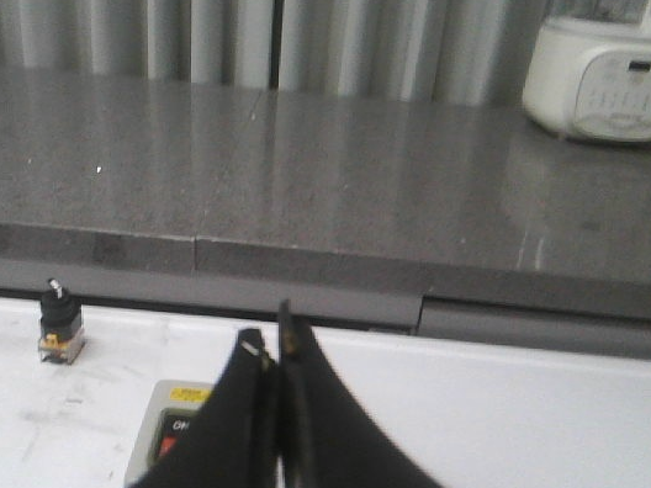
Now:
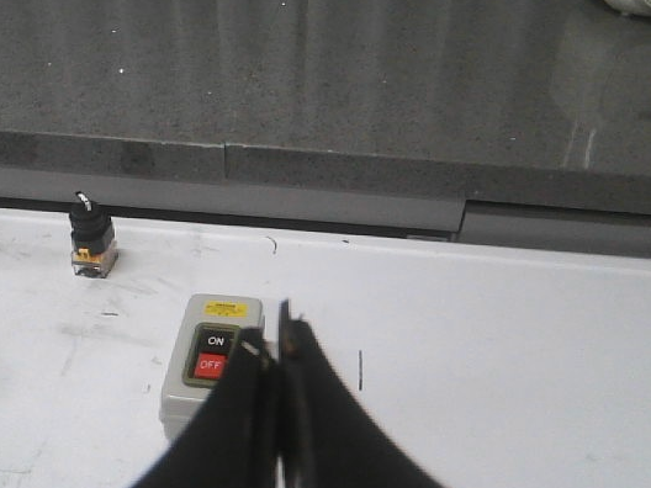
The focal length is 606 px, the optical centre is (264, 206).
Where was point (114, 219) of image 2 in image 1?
[83, 308]
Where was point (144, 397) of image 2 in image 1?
[104, 487]
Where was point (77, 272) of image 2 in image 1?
[43, 359]
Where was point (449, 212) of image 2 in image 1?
[407, 308]
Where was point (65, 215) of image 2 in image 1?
[36, 302]
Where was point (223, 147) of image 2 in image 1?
[194, 240]
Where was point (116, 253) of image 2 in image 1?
[83, 340]
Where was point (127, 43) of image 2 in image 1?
[106, 145]
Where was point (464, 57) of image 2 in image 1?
[418, 168]
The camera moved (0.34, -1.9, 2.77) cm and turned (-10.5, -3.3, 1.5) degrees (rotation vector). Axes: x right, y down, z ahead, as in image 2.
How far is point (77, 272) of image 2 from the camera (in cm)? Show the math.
Same point in image 1: (43, 359)
Lens distortion: small
With the camera's turn undone = (43, 359) rotated by (10.5, 3.3, -1.5) degrees = (90, 248)
Disparity in y = 248 - 272 = -24 px
Pixels from centre = 248 - 206 = 42 px
Depth = (focal length × move down - pixels from centre × move ahead) / disparity = (606 × (-1.9) - 42 × 2.77) / (-24) = (-1151.4 - 116.34) / (-24) = -1267.74 / (-24) = 52.8 cm
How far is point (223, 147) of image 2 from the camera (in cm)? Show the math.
Same point in image 1: (194, 240)
Lens distortion: small
With the camera's turn undone = (194, 240) rotated by (10.5, 3.3, -1.5) degrees = (228, 130)
Disparity in y = 130 - 147 = -17 px
Pixels from centre = 130 - 206 = -76 px
Depth = (focal length × move down - pixels from centre × move ahead) / disparity = (606 × (-1.9) - (-76) × 2.77) / (-17) = (-1151.4 - (-210.52)) / (-17) = -940.88 / (-17) = 55.3 cm
